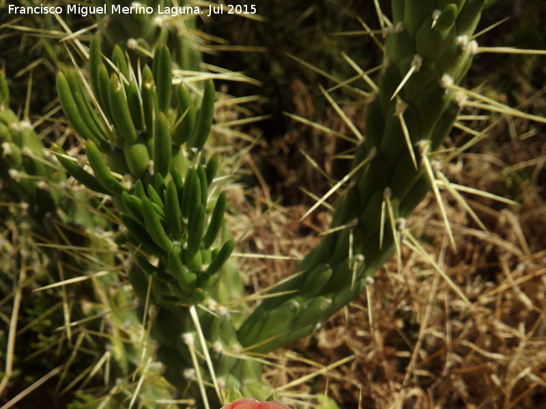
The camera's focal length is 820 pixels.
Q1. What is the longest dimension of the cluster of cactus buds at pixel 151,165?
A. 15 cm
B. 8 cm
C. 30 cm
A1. A. 15 cm

